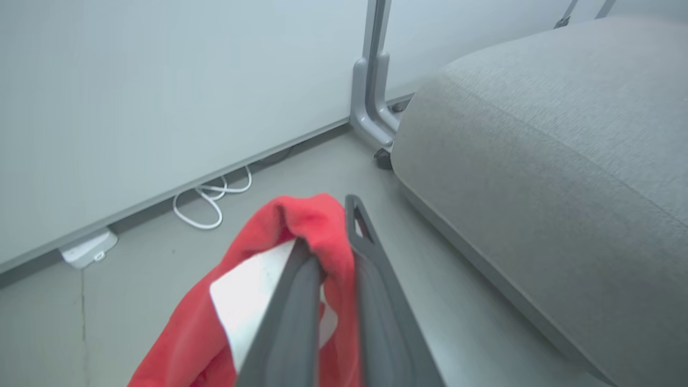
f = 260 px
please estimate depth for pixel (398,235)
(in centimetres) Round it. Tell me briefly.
Looks like 61 cm.
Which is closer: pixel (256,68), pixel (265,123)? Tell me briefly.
Pixel (256,68).
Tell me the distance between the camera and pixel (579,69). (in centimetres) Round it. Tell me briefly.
Approximately 38 cm.
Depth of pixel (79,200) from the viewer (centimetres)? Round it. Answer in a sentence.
I'd estimate 46 cm.
